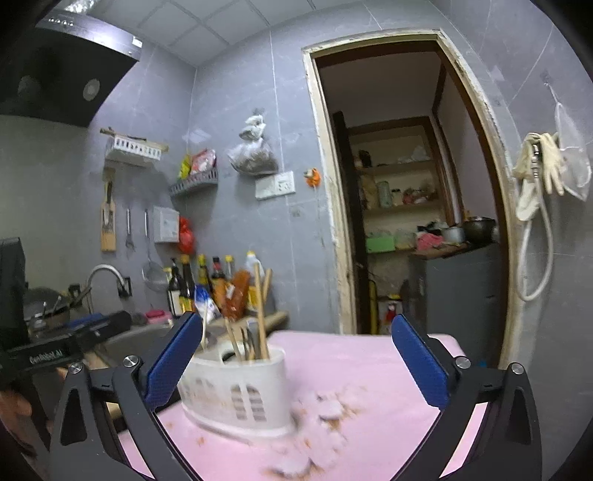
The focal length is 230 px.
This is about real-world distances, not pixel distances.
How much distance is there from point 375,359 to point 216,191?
0.944m

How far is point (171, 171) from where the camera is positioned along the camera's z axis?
1.012 m

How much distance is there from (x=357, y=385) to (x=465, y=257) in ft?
3.193

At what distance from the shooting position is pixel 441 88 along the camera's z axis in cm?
109.5

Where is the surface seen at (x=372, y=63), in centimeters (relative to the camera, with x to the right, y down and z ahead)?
(51.7, -120.9, 107.1)

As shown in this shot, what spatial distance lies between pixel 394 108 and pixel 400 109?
56 mm

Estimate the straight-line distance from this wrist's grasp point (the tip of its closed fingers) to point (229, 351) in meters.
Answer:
0.225

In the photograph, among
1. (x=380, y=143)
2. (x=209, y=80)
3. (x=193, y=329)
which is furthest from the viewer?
(x=380, y=143)

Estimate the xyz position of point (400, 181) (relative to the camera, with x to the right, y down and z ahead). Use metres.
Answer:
(0.992, -0.614, 1.894)

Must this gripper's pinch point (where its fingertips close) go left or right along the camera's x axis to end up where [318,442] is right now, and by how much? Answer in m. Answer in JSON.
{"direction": "right", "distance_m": 0.029}

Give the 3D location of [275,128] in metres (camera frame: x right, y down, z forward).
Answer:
(-0.078, -0.507, 0.884)

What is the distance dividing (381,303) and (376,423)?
1714 millimetres

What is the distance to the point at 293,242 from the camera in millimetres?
867

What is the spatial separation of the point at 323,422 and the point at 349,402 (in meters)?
0.060

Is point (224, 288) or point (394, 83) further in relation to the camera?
point (394, 83)

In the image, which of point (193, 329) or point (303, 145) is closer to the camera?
point (193, 329)

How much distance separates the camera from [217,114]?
1.017 metres

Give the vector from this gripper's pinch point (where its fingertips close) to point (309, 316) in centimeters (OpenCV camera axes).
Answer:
(5.7, 23.1, 72.0)

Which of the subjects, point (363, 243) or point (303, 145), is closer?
point (303, 145)

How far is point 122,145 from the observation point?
0.636 metres

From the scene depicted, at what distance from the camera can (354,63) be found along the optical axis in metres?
1.090

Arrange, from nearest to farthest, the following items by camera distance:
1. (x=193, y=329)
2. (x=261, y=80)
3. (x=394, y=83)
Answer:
(x=193, y=329), (x=261, y=80), (x=394, y=83)

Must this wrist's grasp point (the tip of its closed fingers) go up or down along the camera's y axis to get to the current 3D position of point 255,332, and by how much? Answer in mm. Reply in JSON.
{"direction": "down", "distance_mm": 76}

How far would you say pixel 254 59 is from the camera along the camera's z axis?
3.044ft

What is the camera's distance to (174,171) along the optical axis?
3.360 ft

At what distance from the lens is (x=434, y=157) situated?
64.13 inches

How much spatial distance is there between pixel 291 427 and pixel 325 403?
8.1 cm
